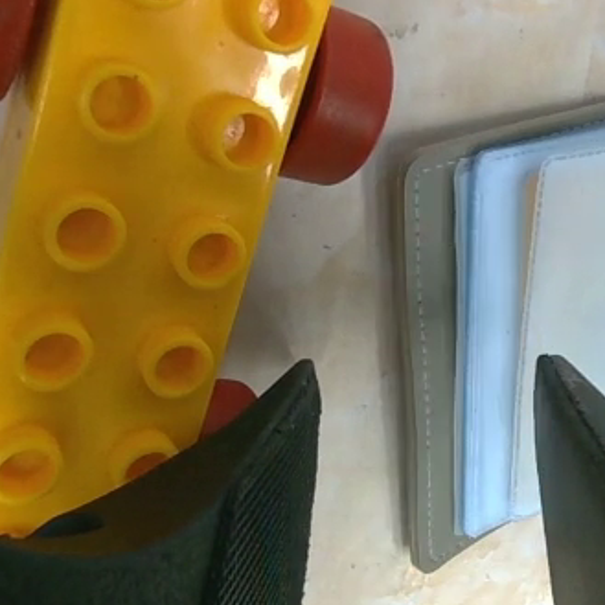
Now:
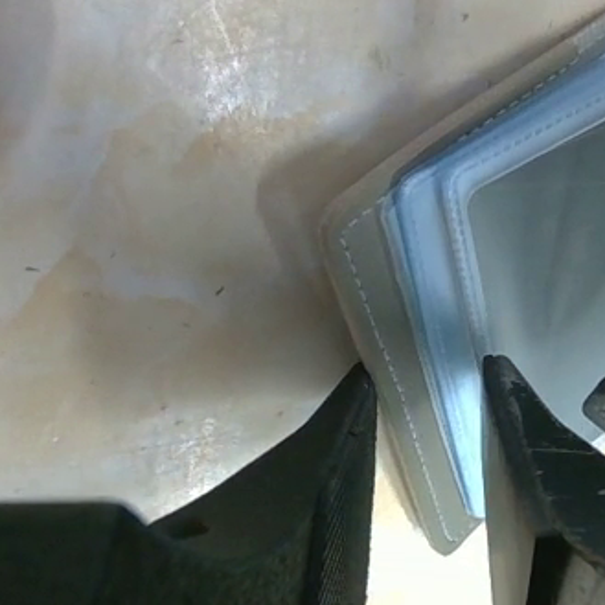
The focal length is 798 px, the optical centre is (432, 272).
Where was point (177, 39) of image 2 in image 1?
[441, 93]
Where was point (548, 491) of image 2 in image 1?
on the gripper
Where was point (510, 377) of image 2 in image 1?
moved
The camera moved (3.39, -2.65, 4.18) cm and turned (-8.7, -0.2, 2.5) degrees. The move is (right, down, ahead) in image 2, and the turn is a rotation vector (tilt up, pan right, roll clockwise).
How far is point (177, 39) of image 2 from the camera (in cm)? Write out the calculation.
In image 1: (441, 93)
Lens distortion: small
With the camera's turn undone = (441, 93) rotated by (8.7, 0.2, -2.5) degrees = (433, -40)
Shift in x = 433 - 177 = 256 px
Pixels from centre = 433 - 432 = 1 px
Depth = (focal length × move right - pixels from centre × move ahead) / shift = (798 × 3.39 - 1 × 4.18) / 256 = (2705.22 - 4.18) / 256 = 2701.04 / 256 = 10.6 cm
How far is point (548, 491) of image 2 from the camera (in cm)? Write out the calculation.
In image 1: it moves with the camera, so can't triangulate
Depth by eye ≈ 8.6 cm
